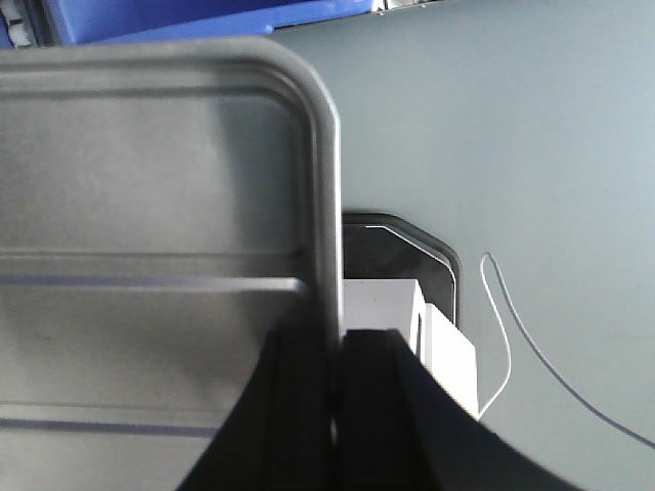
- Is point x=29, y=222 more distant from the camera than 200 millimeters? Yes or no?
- No.
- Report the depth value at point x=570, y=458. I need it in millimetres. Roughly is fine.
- Maybe 1231 millimeters.
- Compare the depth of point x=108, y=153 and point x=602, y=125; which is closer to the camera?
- Point x=108, y=153 is nearer.
